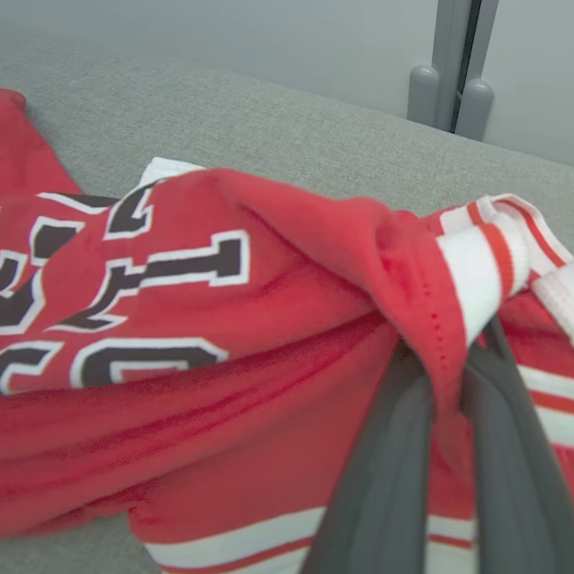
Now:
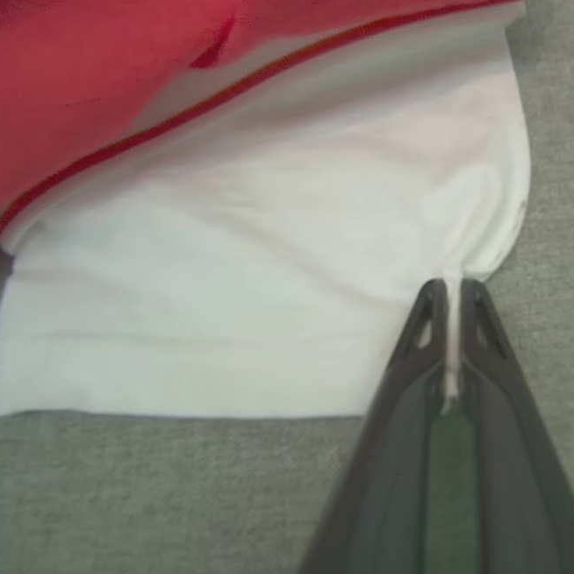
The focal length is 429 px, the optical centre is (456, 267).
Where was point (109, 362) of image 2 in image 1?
out of view
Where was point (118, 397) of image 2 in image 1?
out of view
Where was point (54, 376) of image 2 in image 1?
out of view
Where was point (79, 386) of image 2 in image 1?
out of view
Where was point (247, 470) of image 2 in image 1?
out of view
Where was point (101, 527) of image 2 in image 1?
out of view
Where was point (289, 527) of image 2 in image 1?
out of view
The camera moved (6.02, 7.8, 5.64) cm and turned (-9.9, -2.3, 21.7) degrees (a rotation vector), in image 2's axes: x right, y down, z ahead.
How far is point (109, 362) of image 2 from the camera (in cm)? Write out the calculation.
In image 1: out of view, so can't triangulate
Estimated depth ≈ 9.3 cm
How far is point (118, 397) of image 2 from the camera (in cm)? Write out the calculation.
In image 1: out of view, so can't triangulate
Estimated depth ≈ 9.1 cm
